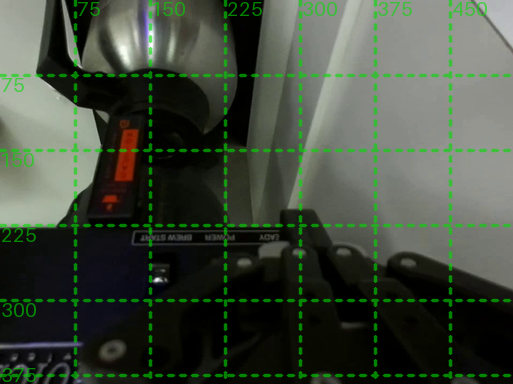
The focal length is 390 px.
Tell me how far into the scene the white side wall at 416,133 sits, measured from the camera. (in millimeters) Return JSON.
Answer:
{"estimate_mm": 252}
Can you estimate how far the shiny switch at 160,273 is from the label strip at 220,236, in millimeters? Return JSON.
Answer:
{"estimate_mm": 36}
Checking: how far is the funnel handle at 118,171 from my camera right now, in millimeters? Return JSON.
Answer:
{"estimate_mm": 213}
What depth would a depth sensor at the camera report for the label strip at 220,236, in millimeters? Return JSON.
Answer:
{"estimate_mm": 203}
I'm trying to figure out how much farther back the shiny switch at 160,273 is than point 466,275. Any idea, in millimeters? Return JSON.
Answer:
{"estimate_mm": 66}
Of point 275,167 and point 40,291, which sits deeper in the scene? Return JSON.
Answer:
{"estimate": "point 275,167"}
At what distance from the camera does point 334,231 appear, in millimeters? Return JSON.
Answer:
{"estimate_mm": 397}
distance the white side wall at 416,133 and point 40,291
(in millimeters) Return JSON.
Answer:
{"estimate_mm": 228}
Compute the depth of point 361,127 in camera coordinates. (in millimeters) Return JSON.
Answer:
{"estimate_mm": 327}
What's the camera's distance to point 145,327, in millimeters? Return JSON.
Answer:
{"estimate_mm": 90}
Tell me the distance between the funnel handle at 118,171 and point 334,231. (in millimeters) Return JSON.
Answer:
{"estimate_mm": 245}
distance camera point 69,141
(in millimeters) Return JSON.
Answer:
{"estimate_mm": 591}
